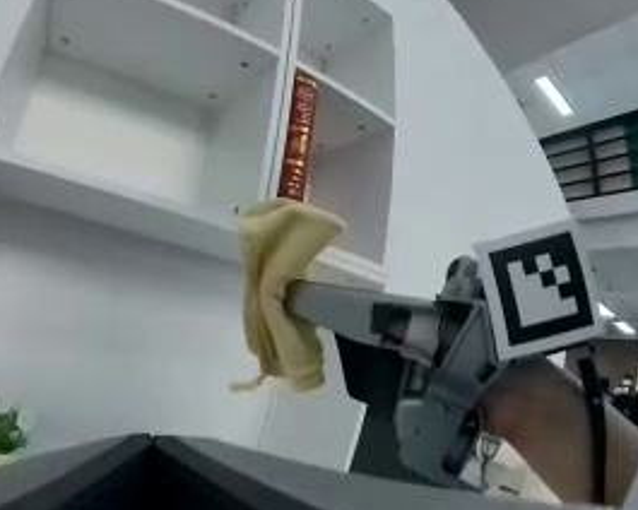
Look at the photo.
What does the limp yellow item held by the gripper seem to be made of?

Soft fabric

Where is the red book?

In the white shelf unit

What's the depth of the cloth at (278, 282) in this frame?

10.3 inches

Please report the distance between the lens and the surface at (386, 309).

9.4 inches

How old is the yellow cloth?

I can't tell the cloth's age from the photo.

